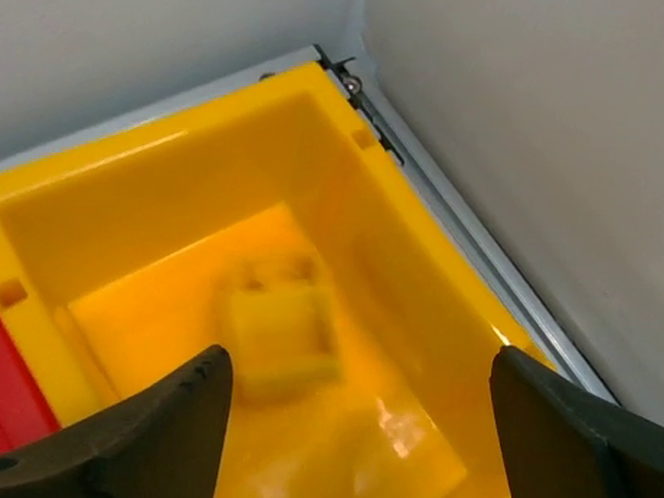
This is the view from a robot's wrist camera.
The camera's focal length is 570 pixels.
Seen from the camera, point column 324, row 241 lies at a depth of 23.8 centimeters.
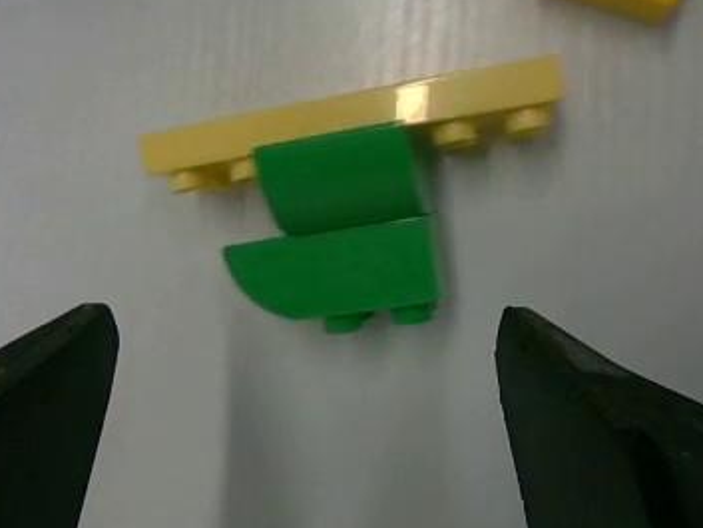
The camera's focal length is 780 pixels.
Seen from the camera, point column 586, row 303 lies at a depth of 19.1 centimeters.
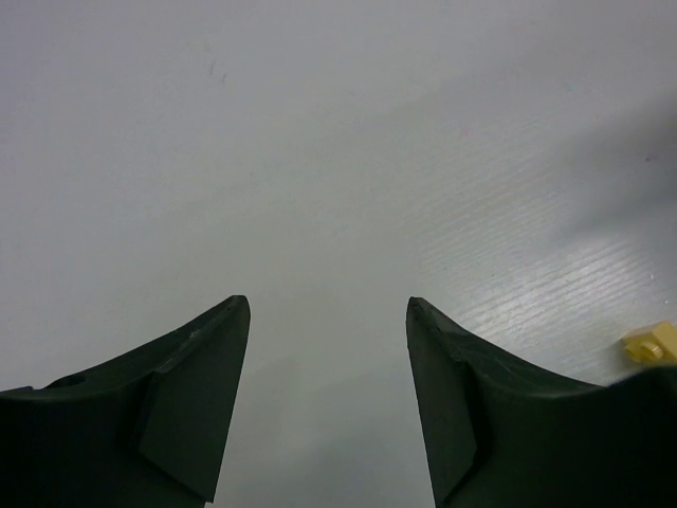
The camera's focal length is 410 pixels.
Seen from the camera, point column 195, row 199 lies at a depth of 29.8 centimeters.
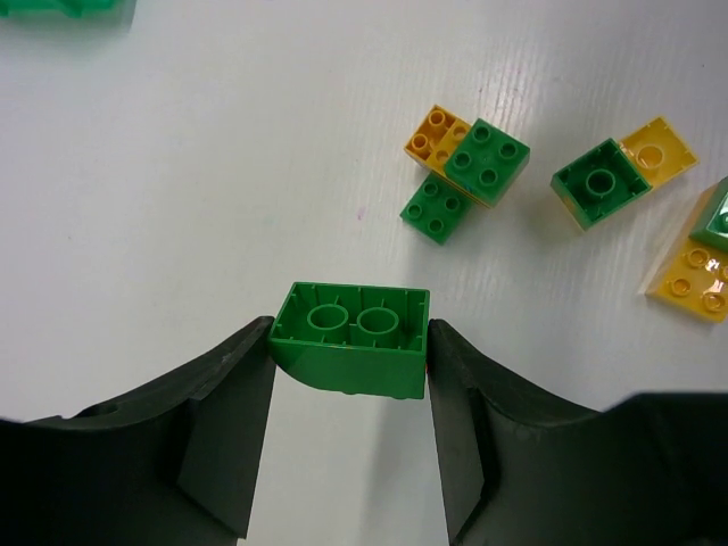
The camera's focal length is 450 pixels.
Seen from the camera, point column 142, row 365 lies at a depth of 33.0 centimeters.
